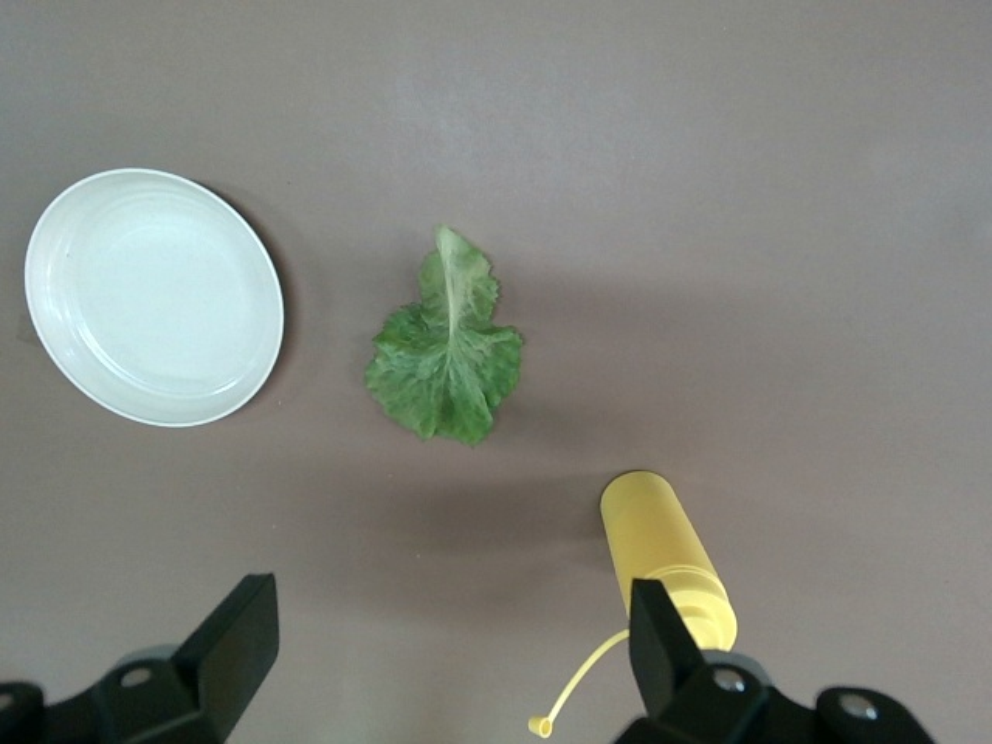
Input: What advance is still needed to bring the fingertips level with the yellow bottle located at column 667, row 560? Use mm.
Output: about 202 millimetres
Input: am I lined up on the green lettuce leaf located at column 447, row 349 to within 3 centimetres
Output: nope
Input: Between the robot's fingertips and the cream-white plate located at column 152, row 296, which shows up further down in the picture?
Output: the robot's fingertips
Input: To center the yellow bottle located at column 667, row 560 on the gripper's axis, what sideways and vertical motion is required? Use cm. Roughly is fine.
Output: right 12 centimetres, down 8 centimetres
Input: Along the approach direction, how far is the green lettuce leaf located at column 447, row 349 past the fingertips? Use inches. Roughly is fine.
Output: about 12 inches
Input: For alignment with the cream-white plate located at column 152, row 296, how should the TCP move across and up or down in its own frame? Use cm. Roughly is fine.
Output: left 26 centimetres, up 8 centimetres
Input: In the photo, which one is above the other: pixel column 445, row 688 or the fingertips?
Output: the fingertips
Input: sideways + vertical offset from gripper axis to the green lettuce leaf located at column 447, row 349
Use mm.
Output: left 27 millimetres, up 44 millimetres
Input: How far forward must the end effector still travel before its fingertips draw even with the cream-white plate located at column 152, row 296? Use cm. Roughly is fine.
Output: about 32 centimetres
